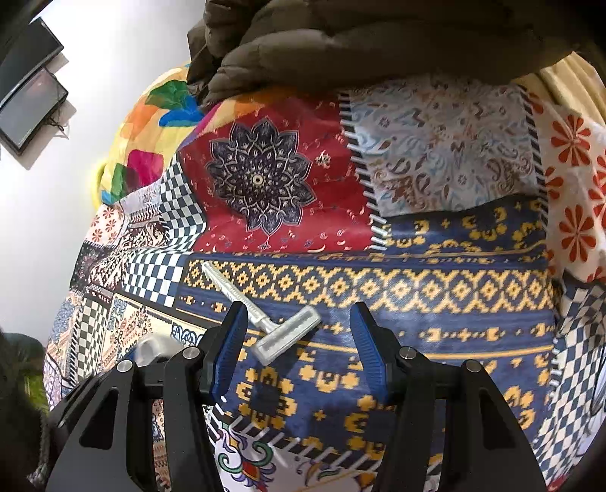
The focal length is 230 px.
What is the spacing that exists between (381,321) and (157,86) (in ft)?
2.416

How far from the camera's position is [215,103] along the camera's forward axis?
8.33 inches

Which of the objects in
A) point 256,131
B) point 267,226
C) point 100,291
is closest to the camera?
point 256,131

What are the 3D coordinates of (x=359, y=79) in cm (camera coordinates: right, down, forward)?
(4.6, -12.5, 13.2)

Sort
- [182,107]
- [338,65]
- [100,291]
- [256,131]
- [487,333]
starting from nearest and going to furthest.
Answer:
[487,333] < [338,65] < [256,131] < [100,291] < [182,107]

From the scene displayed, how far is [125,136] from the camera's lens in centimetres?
41.4

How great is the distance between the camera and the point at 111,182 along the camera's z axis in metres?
0.451

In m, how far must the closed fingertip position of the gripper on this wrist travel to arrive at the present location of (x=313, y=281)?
0.024

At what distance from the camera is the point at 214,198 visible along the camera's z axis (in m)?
0.256

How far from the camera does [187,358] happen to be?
0.233 feet

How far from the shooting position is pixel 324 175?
7.40 inches

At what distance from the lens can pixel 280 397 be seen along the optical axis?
0.117m

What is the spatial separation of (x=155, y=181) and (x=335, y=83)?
380 millimetres

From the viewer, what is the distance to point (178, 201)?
0.287 meters

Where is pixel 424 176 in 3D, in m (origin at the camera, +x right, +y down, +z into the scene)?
(0.092, -0.053, 0.144)

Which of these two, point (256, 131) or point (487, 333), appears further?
point (256, 131)

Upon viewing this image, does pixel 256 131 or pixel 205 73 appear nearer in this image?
pixel 256 131

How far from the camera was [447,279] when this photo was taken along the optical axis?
10.9 cm

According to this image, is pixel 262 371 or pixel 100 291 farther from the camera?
pixel 100 291

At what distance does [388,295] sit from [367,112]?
12.9 centimetres

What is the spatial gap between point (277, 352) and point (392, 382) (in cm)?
6.6

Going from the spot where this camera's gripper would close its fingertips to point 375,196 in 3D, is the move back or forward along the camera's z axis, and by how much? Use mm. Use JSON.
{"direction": "forward", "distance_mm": 45}

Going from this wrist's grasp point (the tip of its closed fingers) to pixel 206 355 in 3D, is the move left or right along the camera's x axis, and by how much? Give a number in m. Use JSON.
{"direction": "left", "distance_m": 0.034}

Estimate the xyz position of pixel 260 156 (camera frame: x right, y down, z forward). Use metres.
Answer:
(-0.034, -0.090, 0.208)

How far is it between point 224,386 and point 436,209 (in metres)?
0.174

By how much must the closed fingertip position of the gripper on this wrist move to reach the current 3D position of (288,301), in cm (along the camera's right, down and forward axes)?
(-0.6, -0.5, 1.4)

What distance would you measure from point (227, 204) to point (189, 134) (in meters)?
0.100
